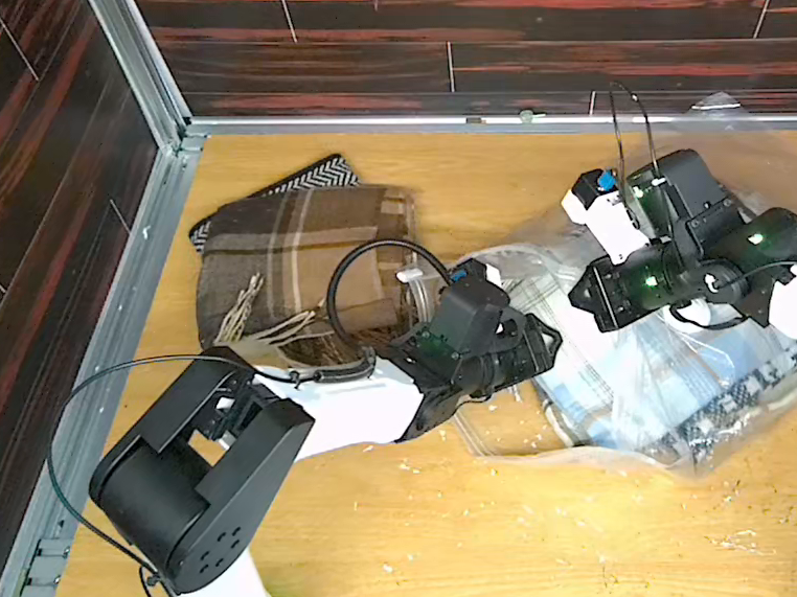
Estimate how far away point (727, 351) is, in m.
0.839
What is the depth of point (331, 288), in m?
0.845
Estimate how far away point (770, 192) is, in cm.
111.3
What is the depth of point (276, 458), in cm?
47.5
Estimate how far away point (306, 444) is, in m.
0.501
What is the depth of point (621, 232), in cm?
72.0
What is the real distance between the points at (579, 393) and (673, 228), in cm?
30.9
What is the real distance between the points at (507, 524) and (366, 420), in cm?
32.5
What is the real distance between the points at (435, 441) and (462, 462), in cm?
4.2
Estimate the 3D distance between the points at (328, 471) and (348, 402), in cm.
36.3
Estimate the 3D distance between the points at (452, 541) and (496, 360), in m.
0.216
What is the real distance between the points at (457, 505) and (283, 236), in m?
0.411
